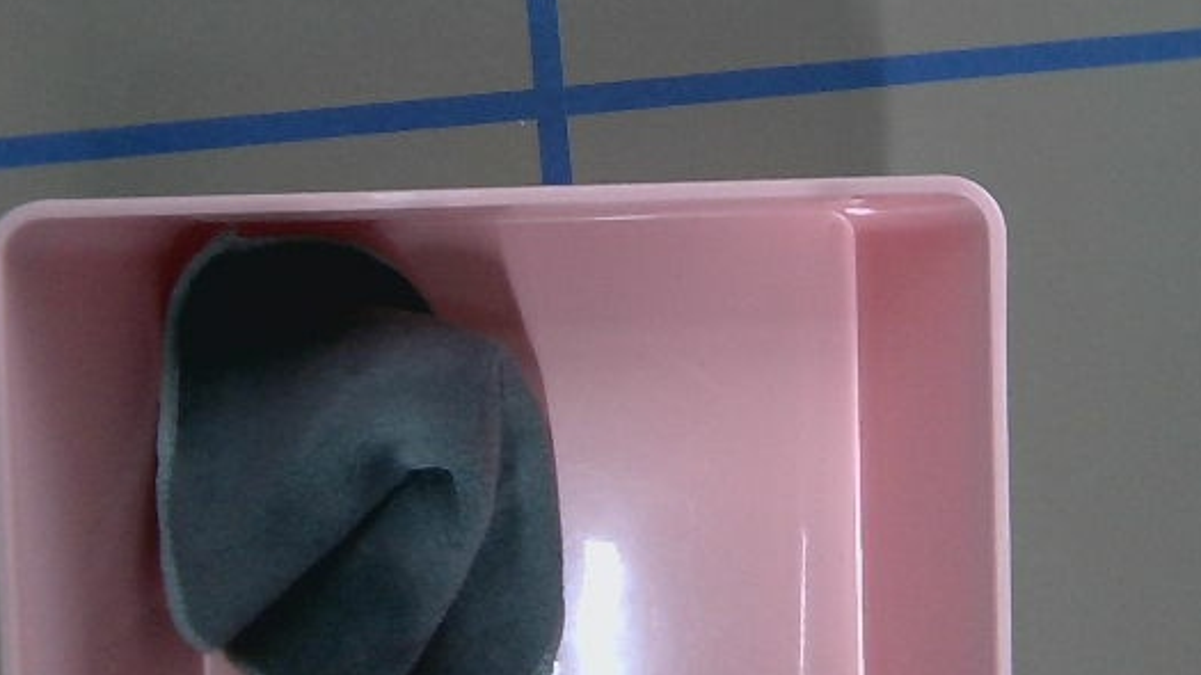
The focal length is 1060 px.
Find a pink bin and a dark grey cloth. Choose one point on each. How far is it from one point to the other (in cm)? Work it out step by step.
Pink bin: pixel (765, 358), depth ≈ 35.7 cm
Dark grey cloth: pixel (360, 515), depth ≈ 30.6 cm
Gap across the image ≈ 12.9 cm
Depth gap = 35.7 - 30.6 = 5.1 cm
Total distance = sqrt(gap across the image^2 + depth gap^2) = sqrt(12.9^2 + 5.1^2) = 13.9 cm
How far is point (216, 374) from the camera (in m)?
0.328
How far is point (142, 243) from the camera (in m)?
0.313
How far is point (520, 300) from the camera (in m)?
0.353
